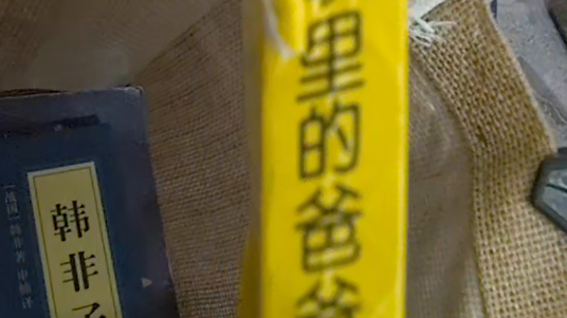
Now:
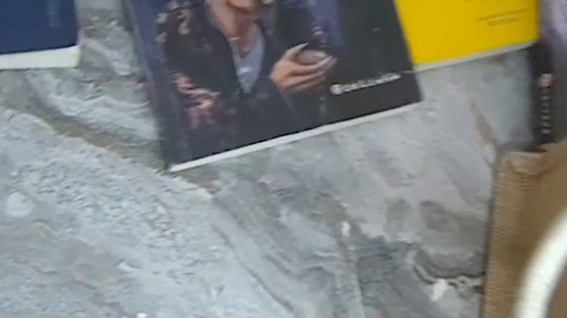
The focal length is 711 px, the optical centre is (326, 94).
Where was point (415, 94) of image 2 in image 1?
out of view
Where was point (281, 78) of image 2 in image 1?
out of view
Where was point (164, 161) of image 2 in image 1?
out of view
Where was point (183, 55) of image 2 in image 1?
out of view
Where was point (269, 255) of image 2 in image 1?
out of view
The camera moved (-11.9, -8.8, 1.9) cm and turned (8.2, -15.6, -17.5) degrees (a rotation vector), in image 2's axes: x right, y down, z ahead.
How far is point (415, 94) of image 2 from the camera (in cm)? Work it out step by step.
Same point in image 1: out of view, so can't triangulate
Depth by eye ≈ 38.8 cm
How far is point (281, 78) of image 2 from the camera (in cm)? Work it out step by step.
Same point in image 1: out of view, so can't triangulate
Depth by eye ≈ 35.7 cm
